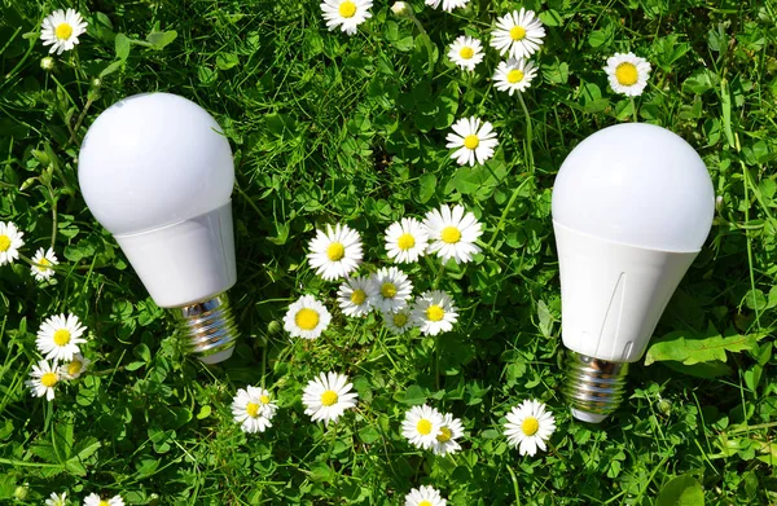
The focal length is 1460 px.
- the frosted bulb dome at column 636, row 189 depth estimate: 53.1 cm.
- viewer distance to the broad green leaf at column 698, row 346: 59.3 cm.
- depth at the green plant stem at column 527, row 133: 60.3 cm.
- Euclidean distance the broad green leaf at column 698, row 346 to the frosted bulb dome at column 636, row 189: 9.4 cm.
- sensor-to-spot at column 494, row 78 distance: 60.2 cm.
- distance between the green plant stem at column 527, row 133 and the spot at column 494, row 78: 2.7 cm.
- line length the spot at column 462, row 113 to the spot at column 635, row 416: 14.6 cm.
